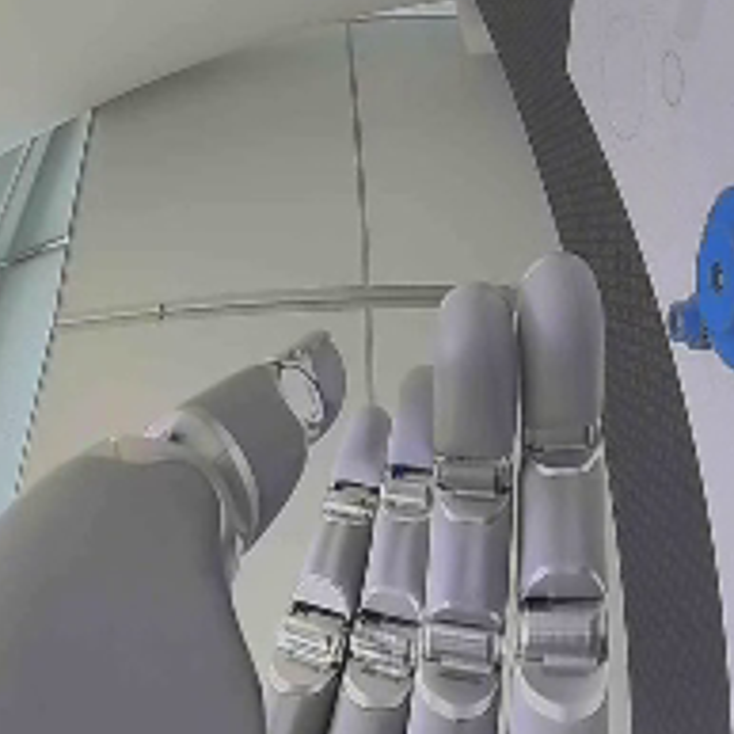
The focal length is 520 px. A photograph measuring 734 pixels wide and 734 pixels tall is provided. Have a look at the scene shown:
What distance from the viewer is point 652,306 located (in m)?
0.322

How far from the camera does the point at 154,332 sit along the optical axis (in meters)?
1.213

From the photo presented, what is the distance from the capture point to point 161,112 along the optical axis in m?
1.547

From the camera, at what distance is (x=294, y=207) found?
4.265 feet

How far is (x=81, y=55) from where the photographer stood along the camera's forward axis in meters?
1.068

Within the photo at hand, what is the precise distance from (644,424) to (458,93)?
4.007 feet

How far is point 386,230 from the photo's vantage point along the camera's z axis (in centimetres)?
124.0

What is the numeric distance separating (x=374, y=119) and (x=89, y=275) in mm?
850

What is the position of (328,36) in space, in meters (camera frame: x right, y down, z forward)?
(-0.073, -0.825, 1.559)

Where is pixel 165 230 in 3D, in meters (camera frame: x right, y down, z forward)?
(-0.525, -0.315, 1.339)

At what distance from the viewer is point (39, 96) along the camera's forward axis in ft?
3.673

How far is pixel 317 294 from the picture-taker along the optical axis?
3.903 feet

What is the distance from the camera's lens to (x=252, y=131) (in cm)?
143.6

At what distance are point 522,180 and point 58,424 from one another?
124.0 cm

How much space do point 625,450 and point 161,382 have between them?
1.024 meters

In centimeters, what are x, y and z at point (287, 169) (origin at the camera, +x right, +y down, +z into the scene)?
(-19.1, -42.0, 135.6)

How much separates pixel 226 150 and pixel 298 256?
40.3cm

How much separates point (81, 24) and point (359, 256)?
30.47 inches
